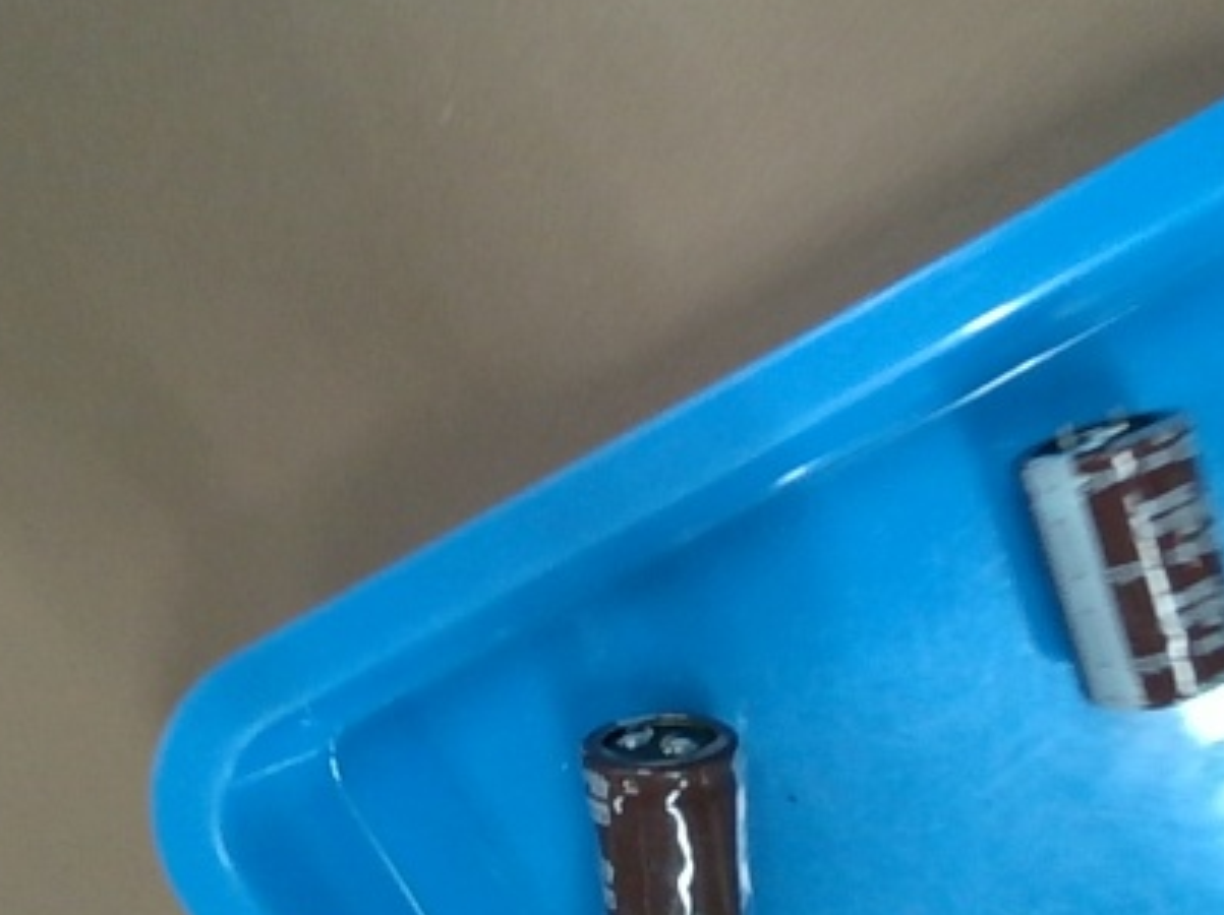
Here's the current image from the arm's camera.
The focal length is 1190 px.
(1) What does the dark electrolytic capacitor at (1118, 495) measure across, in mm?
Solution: 26 mm
